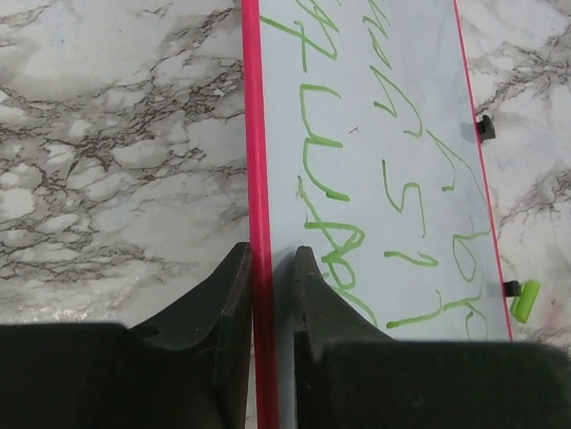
hey which is further back, pixel (460, 321) or pixel (216, 71)
[a] pixel (216, 71) [b] pixel (460, 321)
[a]
Is pixel (391, 127) or pixel (147, 77) the nearer one?
[a] pixel (147, 77) [b] pixel (391, 127)
[b]
Tell me how far into the scene pixel (42, 187) sits, measured from the camera.
[a] 8 inches [b] 11 inches [c] 5 inches
[b]
depth from camera for pixel (470, 238)
[a] 20 inches [b] 30 inches [c] 13 inches [d] 8 inches
[c]
Camera distance of pixel (146, 16)?
[a] 13 inches [b] 8 inches
[a]
Give the 3D distance separating pixel (391, 127) and pixel (216, 71).
[a] 7 inches [b] 13 inches
[a]
Pixel (147, 77) to pixel (470, 238), how far?
[a] 8 inches [b] 11 inches
[b]
